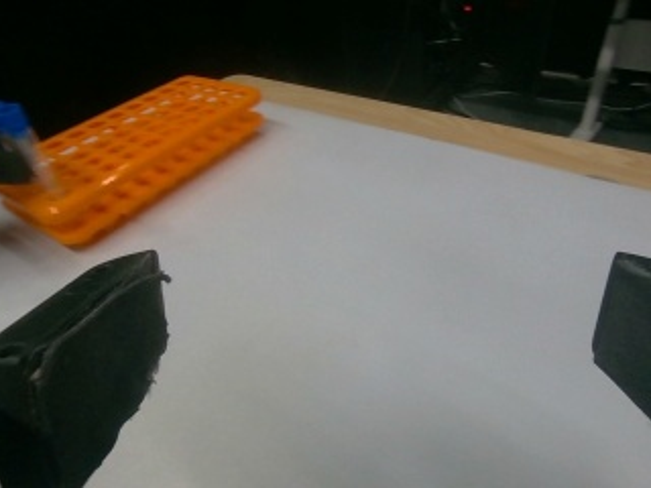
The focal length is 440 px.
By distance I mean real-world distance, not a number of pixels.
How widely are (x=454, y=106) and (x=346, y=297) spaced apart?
1.780 m

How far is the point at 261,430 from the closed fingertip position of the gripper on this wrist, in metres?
0.156

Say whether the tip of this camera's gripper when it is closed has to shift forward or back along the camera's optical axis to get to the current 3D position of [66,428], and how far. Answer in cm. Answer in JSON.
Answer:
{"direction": "back", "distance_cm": 5.1}

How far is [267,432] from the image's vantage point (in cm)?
23.0

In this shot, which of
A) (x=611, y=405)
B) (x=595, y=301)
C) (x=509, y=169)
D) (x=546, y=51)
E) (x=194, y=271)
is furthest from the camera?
(x=546, y=51)

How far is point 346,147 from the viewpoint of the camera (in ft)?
1.458

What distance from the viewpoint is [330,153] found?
43.9 cm

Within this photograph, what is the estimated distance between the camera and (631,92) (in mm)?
1756

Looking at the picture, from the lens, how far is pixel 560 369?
0.237m

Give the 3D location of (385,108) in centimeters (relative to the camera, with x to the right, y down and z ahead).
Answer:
(7.5, -16.8, 54.7)

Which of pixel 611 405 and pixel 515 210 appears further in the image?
pixel 515 210

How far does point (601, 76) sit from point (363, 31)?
0.804 m

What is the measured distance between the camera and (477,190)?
36.7cm

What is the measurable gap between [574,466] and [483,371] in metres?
0.060

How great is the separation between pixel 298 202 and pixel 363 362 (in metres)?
0.172

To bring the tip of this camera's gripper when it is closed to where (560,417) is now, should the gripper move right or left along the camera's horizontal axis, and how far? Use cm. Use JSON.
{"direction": "right", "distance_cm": 10.6}

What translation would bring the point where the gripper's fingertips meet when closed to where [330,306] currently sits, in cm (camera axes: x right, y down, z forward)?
(-0.7, 3.4, 17.7)

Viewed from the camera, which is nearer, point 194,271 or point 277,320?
point 277,320

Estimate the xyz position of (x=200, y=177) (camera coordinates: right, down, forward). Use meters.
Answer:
(-0.122, -0.065, 0.433)

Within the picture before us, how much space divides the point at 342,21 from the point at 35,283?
1.406m

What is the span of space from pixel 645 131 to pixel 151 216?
1.785 meters

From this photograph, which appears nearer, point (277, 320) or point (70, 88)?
point (277, 320)

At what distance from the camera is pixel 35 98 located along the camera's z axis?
998 millimetres

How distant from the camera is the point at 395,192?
0.377 metres

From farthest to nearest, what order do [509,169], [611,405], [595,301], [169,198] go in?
[169,198], [509,169], [595,301], [611,405]

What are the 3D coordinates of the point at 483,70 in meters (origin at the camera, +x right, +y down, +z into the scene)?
(0.735, -0.811, 2.038)

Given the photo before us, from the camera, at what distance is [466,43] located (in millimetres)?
1866
